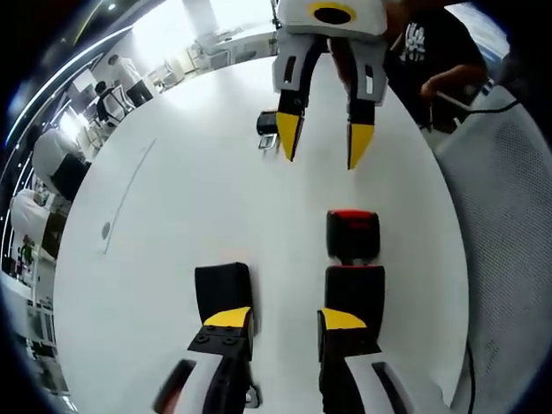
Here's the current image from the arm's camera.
Pixel (302, 287) or pixel (187, 108), which one's closer? Reply in plain English. The nearer one is pixel (302, 287).
Looking from the camera, how much further away is pixel (168, 83) than pixel (192, 184)? Reply in plain English. I'd say 269.8 centimetres.
Depth reading at pixel (142, 310)? Reply in plain English. About 18.1 centimetres.
Camera distance of pixel (312, 218)? Reply in plain English. Around 20.0 centimetres.
what depth is pixel (305, 92) at
Reply in plain English. That's 13.8 centimetres.
I'm wondering how far pixel (192, 184) is from pixel (142, 310). Reply in plain English. They're about 20.1 centimetres apart.
